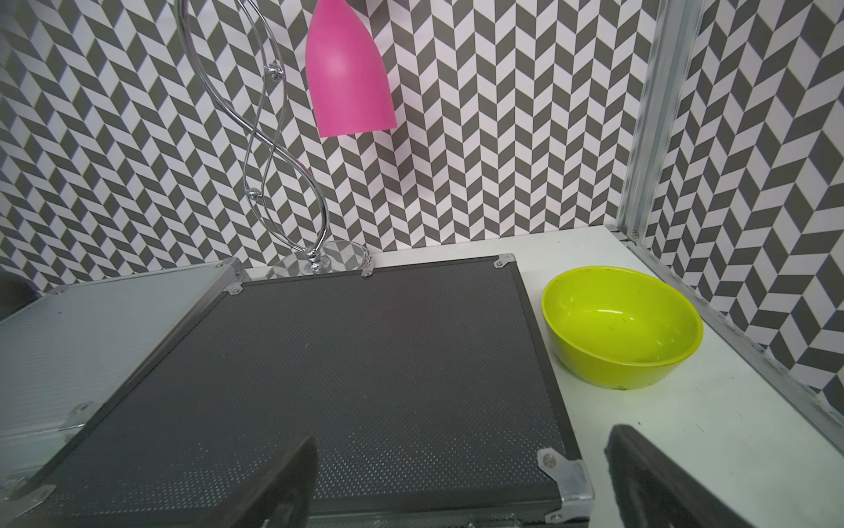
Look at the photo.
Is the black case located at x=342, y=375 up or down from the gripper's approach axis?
Down.
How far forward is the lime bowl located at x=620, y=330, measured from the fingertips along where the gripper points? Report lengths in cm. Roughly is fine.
19 cm.
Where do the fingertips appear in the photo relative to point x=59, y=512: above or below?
Above.
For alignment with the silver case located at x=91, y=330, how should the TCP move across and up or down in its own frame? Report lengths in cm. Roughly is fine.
Left by 33 cm, then down by 9 cm.
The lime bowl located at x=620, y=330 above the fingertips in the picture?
Yes.
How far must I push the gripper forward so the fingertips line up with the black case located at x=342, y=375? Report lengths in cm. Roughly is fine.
9 cm.
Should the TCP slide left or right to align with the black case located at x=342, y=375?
Left.
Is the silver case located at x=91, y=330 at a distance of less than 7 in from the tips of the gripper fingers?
No.
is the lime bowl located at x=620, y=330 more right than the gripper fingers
Yes.
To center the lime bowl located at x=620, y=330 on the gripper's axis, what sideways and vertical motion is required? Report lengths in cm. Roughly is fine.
Right by 19 cm, then down by 10 cm.
